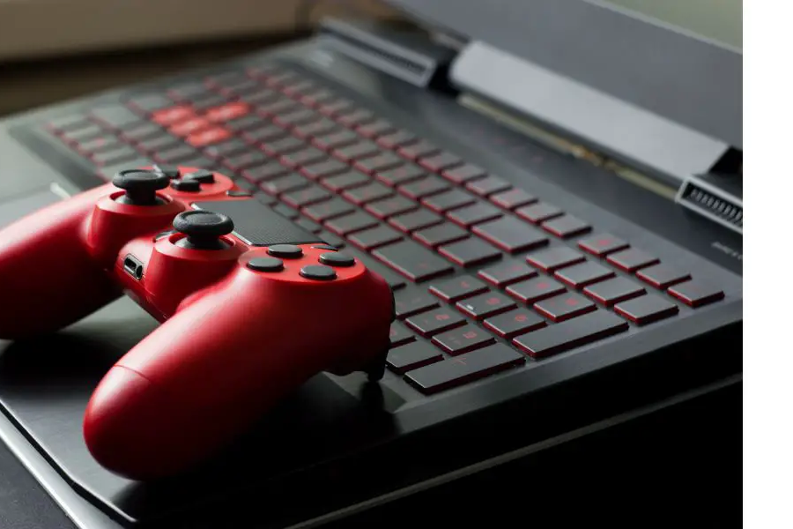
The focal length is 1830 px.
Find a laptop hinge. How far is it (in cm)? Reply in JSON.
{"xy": [589, 115], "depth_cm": 75.4}
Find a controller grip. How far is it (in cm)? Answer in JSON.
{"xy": [229, 367], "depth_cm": 49.9}
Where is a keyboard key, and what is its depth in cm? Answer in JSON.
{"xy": [570, 334], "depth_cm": 57.6}
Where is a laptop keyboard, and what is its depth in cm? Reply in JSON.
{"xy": [400, 219], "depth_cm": 67.0}
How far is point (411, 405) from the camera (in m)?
0.54
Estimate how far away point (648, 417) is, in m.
0.57
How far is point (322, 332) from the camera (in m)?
0.52
